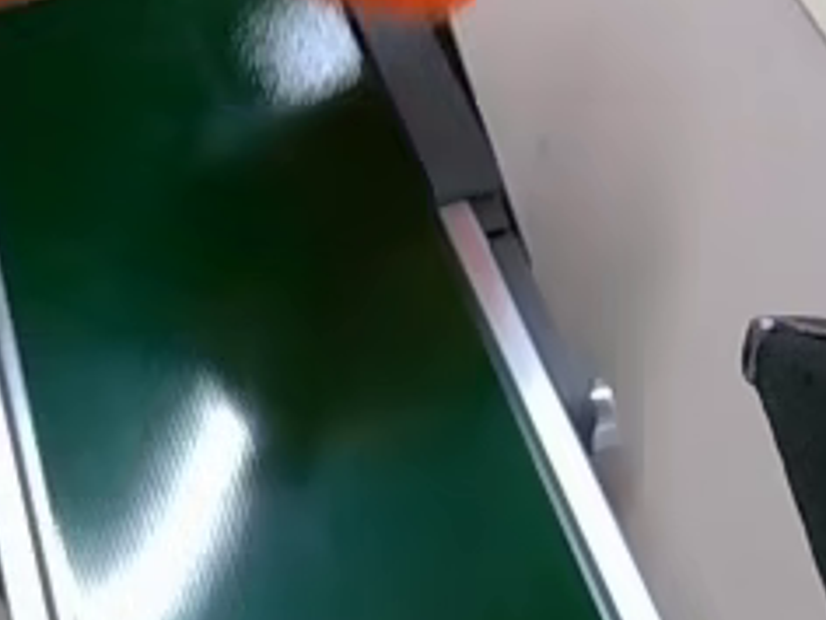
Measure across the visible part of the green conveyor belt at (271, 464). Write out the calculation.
Physical span ≈ 7.6 cm
Edges: (64, 550), (495, 373)
Span in pixels = √((495 - 64)² + (550 - 373)²) = 466 px
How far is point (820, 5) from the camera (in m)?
0.344
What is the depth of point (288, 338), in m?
0.238
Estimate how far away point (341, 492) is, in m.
0.222
